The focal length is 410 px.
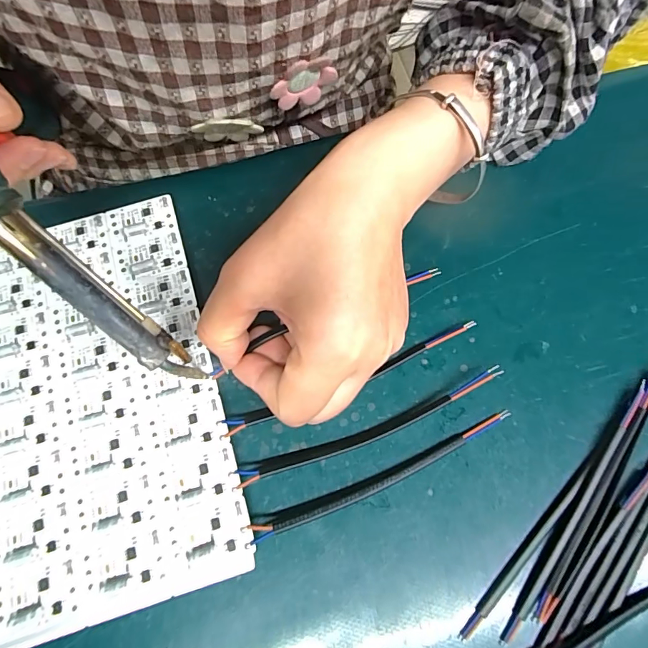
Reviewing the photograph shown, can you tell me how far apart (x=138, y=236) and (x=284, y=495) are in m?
0.168

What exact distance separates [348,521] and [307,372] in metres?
0.088

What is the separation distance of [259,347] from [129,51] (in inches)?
5.71

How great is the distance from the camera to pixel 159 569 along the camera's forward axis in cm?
18.7

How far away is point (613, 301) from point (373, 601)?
0.205 m

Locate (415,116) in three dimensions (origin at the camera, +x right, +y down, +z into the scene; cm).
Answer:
(4.2, -9.6, 18.7)

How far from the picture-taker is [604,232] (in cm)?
24.3

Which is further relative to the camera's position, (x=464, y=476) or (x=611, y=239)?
(x=611, y=239)

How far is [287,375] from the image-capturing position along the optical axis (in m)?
0.169

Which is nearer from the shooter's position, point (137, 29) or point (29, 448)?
point (137, 29)

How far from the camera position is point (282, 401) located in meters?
0.175

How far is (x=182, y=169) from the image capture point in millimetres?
287

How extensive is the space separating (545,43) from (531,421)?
186 mm

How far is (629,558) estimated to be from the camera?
188mm

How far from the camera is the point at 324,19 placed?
189 mm

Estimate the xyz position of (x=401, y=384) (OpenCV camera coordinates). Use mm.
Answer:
(42, 33, 220)

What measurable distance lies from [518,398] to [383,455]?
7.8cm

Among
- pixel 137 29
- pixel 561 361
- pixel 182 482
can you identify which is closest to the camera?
pixel 137 29

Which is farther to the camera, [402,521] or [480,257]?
[480,257]

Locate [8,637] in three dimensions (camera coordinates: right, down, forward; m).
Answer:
(-0.141, 0.140, 0.181)

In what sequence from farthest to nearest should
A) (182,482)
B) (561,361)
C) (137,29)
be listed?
(561,361), (182,482), (137,29)

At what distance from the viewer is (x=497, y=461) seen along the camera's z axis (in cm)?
20.6

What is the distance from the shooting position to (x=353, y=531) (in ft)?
0.651
